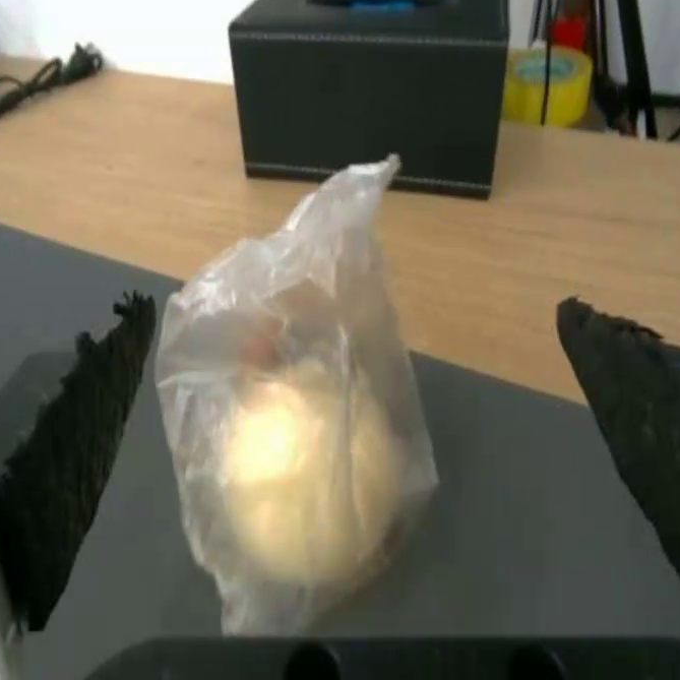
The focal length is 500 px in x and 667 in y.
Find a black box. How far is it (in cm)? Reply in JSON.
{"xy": [360, 68], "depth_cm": 35.2}
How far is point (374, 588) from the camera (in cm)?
21.3
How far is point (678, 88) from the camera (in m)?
2.355
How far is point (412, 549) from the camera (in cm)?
22.4
